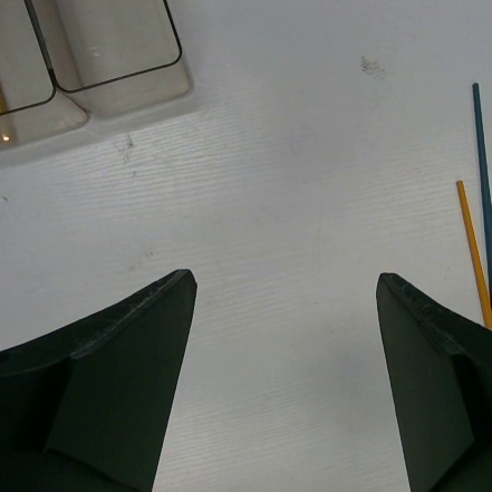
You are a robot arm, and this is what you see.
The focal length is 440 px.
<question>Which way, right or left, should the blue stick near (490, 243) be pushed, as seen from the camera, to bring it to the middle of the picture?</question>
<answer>left</answer>
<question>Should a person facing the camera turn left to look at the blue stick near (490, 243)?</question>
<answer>yes</answer>
